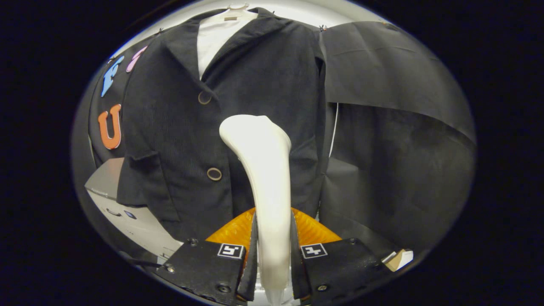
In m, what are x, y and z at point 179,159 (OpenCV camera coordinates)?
(-0.152, 0.008, 0.178)

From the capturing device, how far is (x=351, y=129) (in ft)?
2.229

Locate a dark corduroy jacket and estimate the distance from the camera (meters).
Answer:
(178, 127), 0.169 meters

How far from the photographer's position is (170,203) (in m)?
0.174

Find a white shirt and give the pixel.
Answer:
[214,38]

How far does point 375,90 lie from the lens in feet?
1.333

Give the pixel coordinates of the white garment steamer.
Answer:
[265,170]

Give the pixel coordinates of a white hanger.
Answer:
(239, 11)

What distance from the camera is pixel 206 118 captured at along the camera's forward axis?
18.0 cm

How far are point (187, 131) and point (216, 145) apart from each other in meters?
0.058

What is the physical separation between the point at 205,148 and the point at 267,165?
0.373 feet

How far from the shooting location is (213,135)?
18.5 cm

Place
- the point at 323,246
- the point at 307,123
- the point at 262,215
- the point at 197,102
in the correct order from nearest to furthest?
the point at 323,246 < the point at 262,215 < the point at 197,102 < the point at 307,123

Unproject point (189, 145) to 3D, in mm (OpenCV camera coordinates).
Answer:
(-133, -18, 180)

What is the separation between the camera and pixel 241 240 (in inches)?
2.96

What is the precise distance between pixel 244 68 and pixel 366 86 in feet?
1.877

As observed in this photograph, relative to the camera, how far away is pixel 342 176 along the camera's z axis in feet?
2.535

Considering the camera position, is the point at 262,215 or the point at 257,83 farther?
the point at 257,83

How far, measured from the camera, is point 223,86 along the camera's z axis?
0.590 feet

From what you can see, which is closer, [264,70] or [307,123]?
[264,70]

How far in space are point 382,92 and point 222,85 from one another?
1.973 feet
